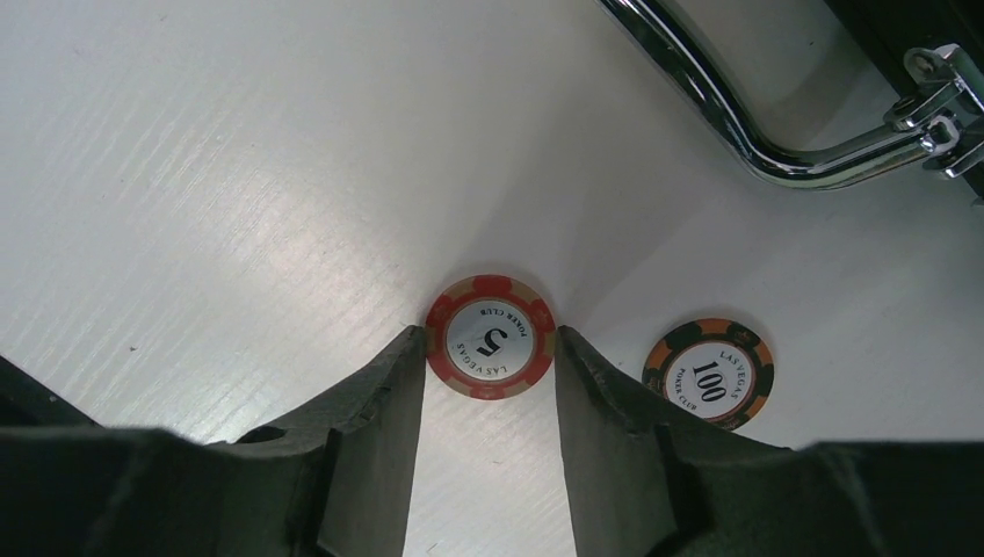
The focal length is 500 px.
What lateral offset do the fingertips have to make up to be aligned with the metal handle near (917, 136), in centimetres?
9.2 to the right

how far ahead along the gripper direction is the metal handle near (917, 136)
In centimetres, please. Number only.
0.9

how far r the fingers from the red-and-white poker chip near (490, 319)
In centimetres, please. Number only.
0.5

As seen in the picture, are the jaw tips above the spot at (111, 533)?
yes

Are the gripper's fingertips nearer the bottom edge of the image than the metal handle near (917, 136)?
yes

